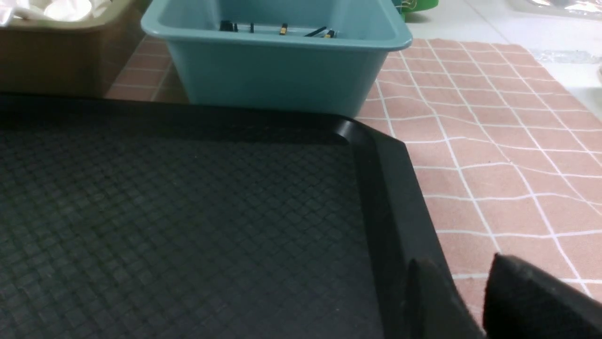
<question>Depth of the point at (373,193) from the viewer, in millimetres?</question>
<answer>324</answer>
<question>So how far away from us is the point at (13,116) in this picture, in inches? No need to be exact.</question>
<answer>15</answer>
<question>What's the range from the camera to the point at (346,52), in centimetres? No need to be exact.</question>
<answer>37</answer>
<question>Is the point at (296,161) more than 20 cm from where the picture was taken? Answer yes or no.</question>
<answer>yes</answer>
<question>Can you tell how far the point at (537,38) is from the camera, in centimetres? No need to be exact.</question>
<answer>66</answer>
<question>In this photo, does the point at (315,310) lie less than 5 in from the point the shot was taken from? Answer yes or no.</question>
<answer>no</answer>
